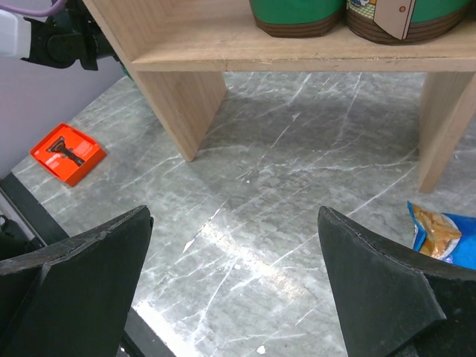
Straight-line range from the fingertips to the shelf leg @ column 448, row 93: 12.4 inches.
